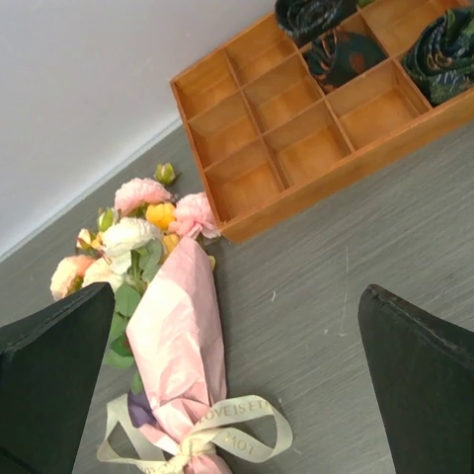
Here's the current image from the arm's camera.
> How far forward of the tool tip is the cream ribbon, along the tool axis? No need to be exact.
~66 mm.
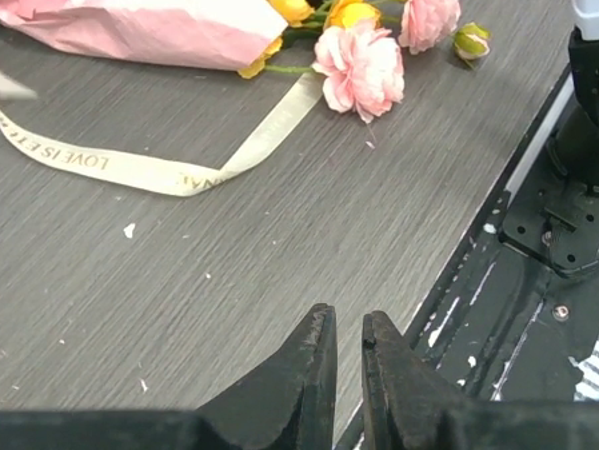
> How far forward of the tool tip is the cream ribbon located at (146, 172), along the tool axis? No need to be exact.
~215 mm.
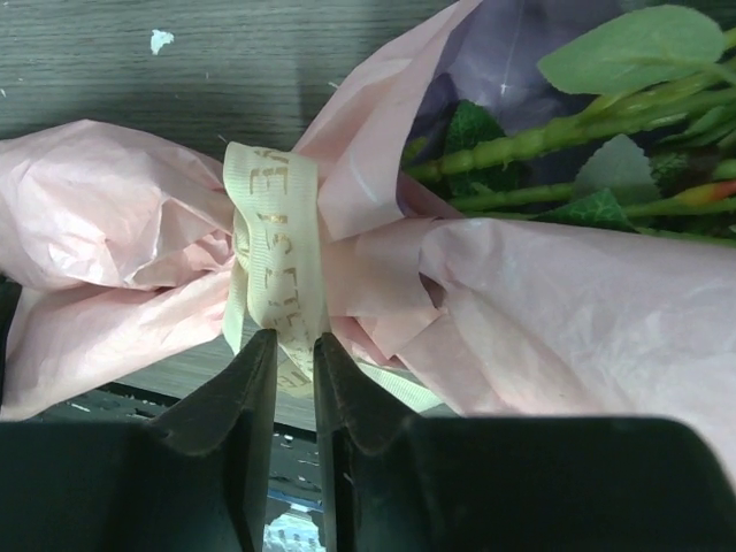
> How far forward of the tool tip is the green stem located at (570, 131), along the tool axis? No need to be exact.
~17 mm.
